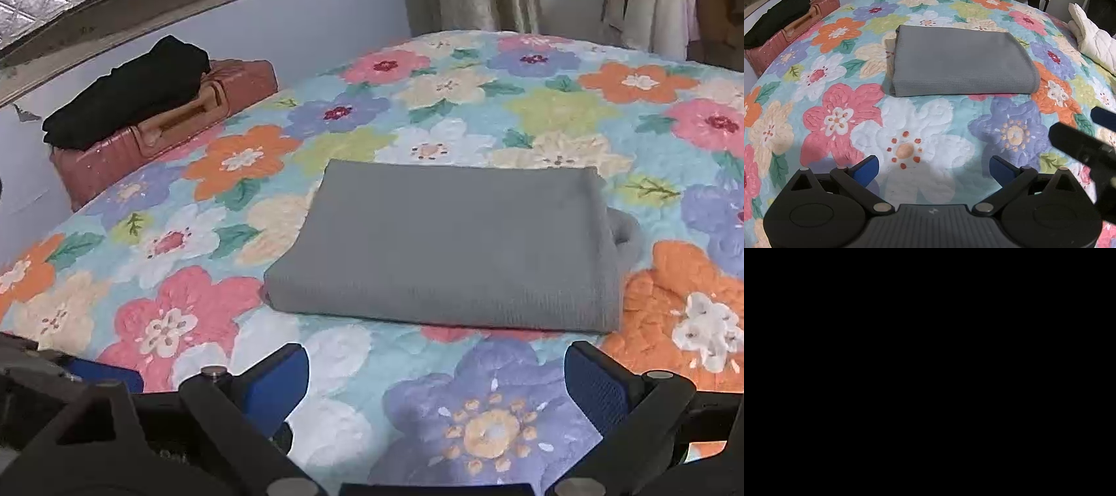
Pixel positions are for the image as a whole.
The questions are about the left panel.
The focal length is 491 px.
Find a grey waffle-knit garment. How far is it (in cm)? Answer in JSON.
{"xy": [453, 245], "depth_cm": 38.0}
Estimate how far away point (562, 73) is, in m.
0.703
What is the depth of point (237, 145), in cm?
63.2
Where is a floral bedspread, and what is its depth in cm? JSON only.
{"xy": [734, 179], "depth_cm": 42.3}
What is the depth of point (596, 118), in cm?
57.1
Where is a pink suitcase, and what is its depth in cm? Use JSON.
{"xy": [179, 120], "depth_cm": 70.6}
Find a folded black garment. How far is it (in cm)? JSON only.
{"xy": [127, 91], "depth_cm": 67.3}
